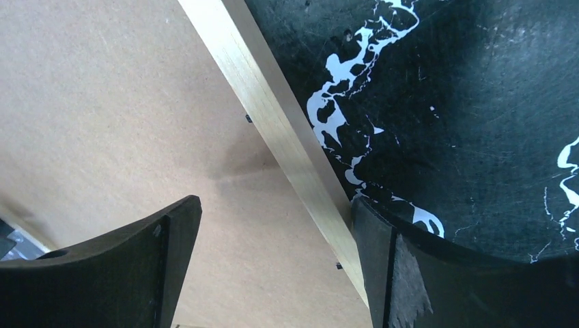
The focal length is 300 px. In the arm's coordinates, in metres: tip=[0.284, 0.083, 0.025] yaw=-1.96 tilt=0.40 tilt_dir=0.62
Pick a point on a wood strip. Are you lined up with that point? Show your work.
Wood strip: at (222, 18)
Where the gripper would land: (280, 191)
Gap right in the picture ≈ -0.019 m
Gap up in the picture ≈ 0.083 m
Picture right, in the arm's axes = (cos(yaw), sin(yaw)) = (cos(-1.96), sin(-1.96)) = (-0.379, -0.925)
Picture up, in the arm's axes = (-sin(yaw), cos(yaw)) = (0.925, -0.379)
Move = gap right · picture right + gap up · picture up = -0.019 · (-0.379, -0.925) + 0.083 · (0.925, -0.379) = (0.084, -0.014) m
Goal = tip + move = (0.284, 0.083) + (0.084, -0.014) = (0.368, 0.069) m
Length of the move = √(0.084² + (-0.014)²) = 0.085 m
Lined up (within 0.02 m)? 0.085 ≥ 0.02, so no
